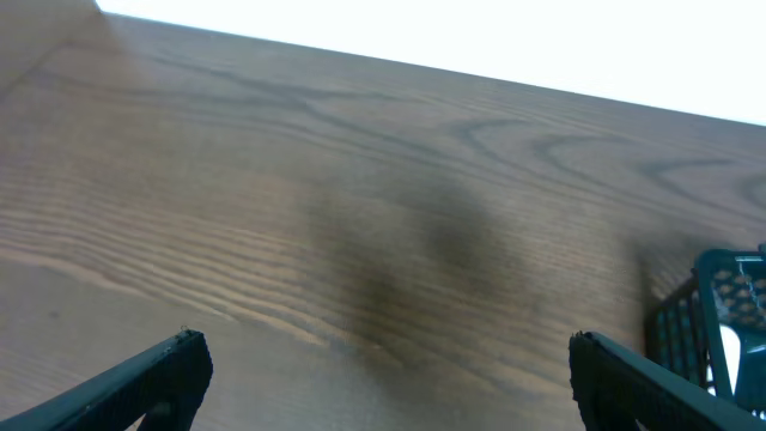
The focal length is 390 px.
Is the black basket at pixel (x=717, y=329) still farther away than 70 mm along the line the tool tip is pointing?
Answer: yes
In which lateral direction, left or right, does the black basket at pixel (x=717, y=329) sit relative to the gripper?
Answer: right
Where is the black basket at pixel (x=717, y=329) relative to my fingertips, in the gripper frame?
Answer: right 203 mm; down 94 mm; forward 111 mm
